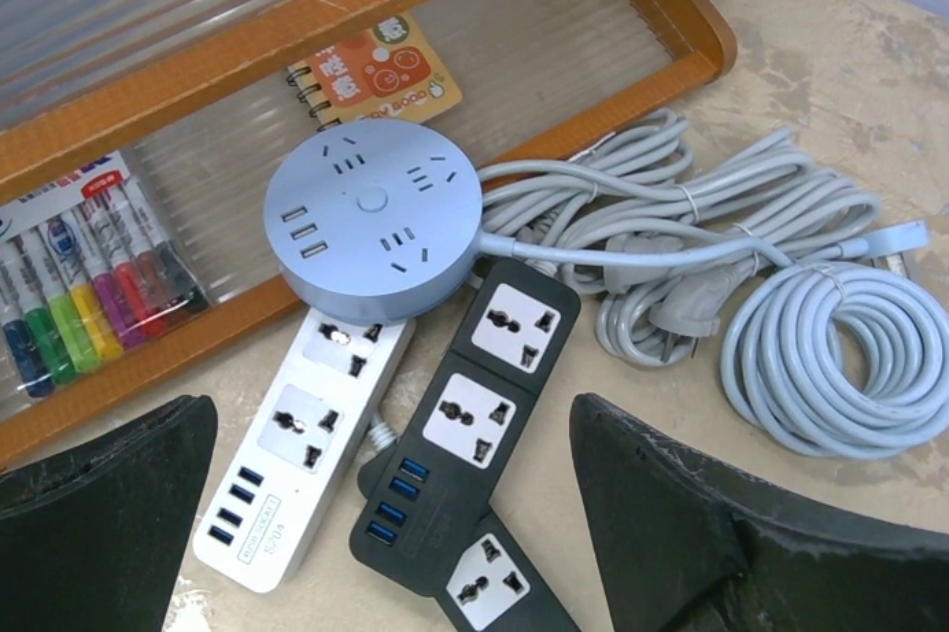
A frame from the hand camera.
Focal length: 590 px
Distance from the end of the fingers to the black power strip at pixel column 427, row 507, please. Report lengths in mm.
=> 134 mm
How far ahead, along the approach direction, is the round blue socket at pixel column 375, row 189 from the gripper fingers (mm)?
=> 159 mm
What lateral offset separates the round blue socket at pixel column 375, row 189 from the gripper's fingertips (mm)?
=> left by 15 mm
